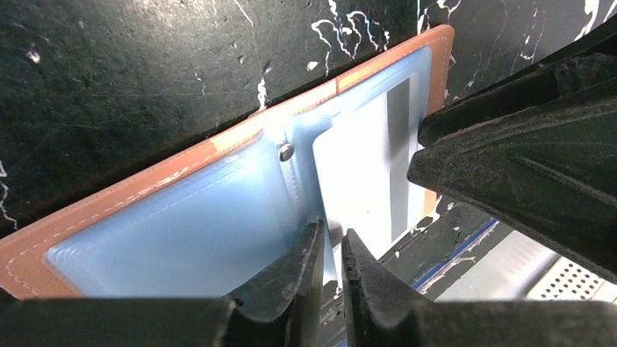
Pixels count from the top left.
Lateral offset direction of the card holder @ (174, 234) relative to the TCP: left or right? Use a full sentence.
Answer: To bring the tool in line with the card holder @ (174, 234), nudge it left.
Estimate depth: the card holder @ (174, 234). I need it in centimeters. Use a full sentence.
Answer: The z-distance from the camera to the card holder @ (174, 234) is 10.9cm.
